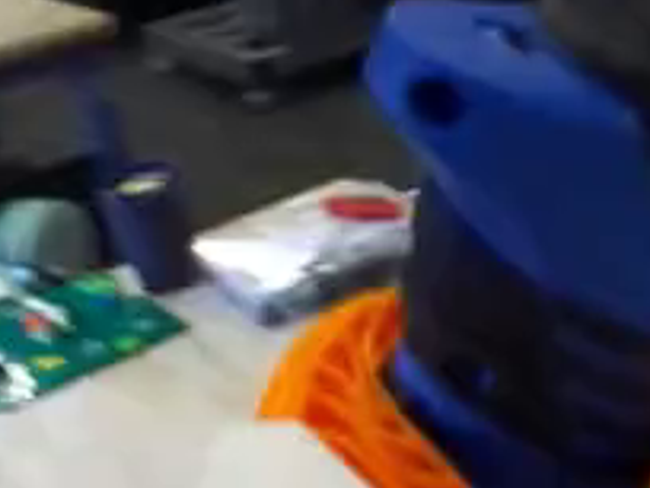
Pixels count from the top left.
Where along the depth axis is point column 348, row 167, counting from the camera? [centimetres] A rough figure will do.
350 centimetres

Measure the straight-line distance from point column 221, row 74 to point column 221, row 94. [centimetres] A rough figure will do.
7 centimetres

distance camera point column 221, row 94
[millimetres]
4284 millimetres

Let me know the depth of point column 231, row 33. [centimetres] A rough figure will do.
443 centimetres

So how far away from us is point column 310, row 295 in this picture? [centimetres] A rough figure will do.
103 centimetres

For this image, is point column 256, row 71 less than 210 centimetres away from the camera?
No

